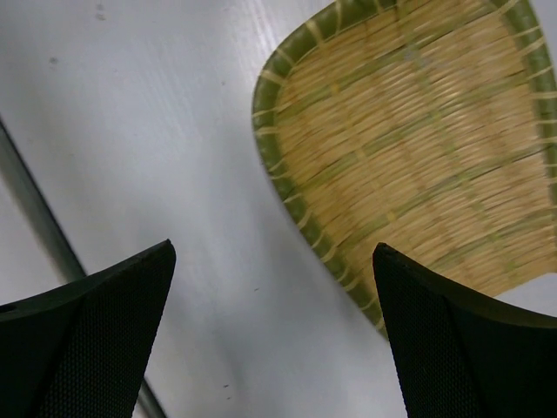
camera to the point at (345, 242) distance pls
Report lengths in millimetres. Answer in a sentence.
The depth of the point at (345, 242) is 210 mm.
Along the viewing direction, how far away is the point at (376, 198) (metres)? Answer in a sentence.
The depth of the point at (376, 198) is 0.22 m.
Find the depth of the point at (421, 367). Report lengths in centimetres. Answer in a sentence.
The point at (421, 367) is at a depth of 10 cm.
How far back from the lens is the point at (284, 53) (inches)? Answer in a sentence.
In this image, the depth of the point at (284, 53) is roughly 7 in.
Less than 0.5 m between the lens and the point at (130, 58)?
yes
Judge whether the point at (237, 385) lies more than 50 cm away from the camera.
no
